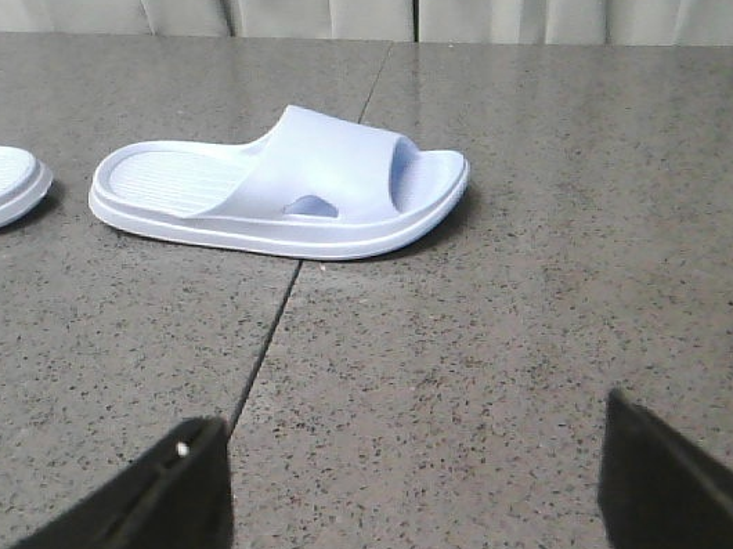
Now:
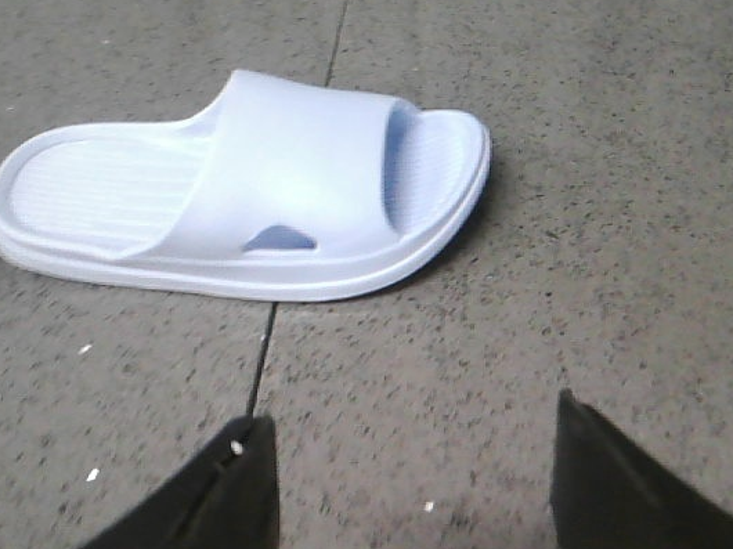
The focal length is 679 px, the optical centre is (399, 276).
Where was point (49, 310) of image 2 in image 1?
[124, 257]
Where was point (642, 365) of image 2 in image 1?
[572, 307]
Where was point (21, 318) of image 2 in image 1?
[102, 260]
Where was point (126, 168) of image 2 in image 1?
[198, 167]
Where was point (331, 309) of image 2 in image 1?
[343, 266]
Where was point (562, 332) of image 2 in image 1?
[515, 287]
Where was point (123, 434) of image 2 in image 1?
[177, 328]
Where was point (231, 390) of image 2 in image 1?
[262, 308]
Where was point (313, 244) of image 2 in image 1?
[335, 212]
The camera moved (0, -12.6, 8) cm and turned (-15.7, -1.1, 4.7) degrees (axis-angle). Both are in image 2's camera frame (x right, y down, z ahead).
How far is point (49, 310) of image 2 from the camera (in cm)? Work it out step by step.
Match in image 1: (124, 257)
Lens distortion: small
With the camera's turn undone = (124, 257) rotated by (15.7, 1.1, -4.7) degrees = (119, 89)
Parallax in y = 89 - 310 = -221 px
Pixels from centre = 89 - 276 = -187 px
Depth = (focal length * move down - pixels from centre * move ahead) / parallax = (679 * (-12.6) - (-187) * 8) / (-221) = (-8555.4 - (-1496)) / (-221) = -7059.4 / (-221) = 31.9 cm
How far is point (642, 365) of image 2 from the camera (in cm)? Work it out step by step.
Match in image 1: (572, 307)
Lens distortion: small
With the camera's turn undone = (572, 307) rotated by (15.7, 1.1, -4.7) degrees = (585, 102)
Parallax in y = 102 - 365 = -263 px
Pixels from centre = 102 - 276 = -174 px
Depth = (focal length * move down - pixels from centre * move ahead) / parallax = (679 * (-12.6) - (-174) * 8) / (-263) = (-8555.4 - (-1392)) / (-263) = -7163.4 / (-263) = 27.2 cm
